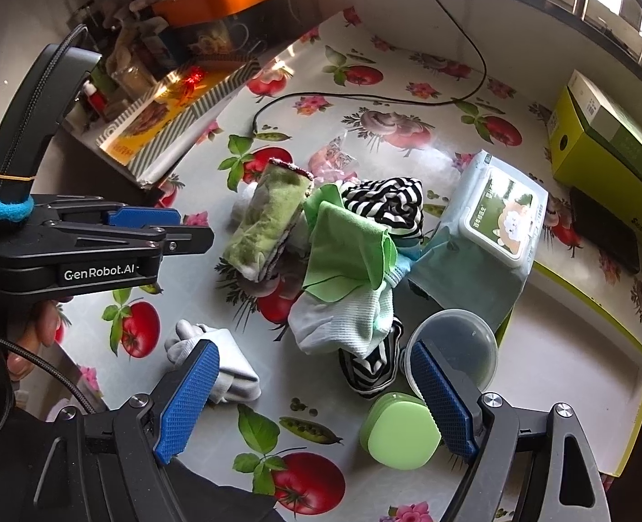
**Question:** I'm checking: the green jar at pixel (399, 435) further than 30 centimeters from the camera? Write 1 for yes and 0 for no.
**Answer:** 0

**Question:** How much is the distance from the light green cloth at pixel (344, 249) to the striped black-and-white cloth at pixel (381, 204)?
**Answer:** Roughly 4.7 centimeters in a straight line.

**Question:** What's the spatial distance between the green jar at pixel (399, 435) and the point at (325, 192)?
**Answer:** That's roughly 20.5 centimeters.

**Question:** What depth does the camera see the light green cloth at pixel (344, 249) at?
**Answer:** I'd say 22.2 centimeters.

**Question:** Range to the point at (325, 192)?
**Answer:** 24.6 centimeters, roughly.

